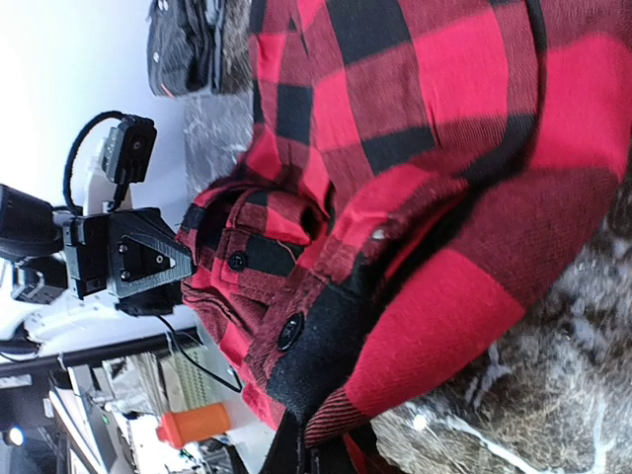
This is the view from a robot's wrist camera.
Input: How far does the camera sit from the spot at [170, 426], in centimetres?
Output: 62
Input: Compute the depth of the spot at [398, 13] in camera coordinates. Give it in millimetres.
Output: 117
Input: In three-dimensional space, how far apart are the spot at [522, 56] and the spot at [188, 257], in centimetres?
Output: 21
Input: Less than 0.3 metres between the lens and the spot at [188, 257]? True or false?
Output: true
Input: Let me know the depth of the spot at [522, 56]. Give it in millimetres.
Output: 80
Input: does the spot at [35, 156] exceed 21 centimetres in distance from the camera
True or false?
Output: true
